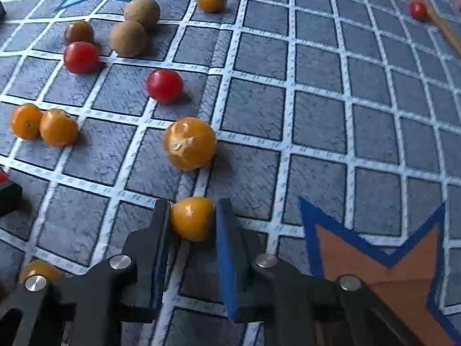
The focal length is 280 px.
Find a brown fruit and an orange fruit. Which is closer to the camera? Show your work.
Brown fruit: pixel (128, 38), depth ~ 16.4 cm
Orange fruit: pixel (188, 140), depth ~ 12.4 cm
Comparison: 12.4 < 16.4
Closer to the camera: orange fruit
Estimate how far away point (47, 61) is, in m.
0.184
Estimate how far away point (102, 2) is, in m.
0.214
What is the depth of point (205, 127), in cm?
12.8
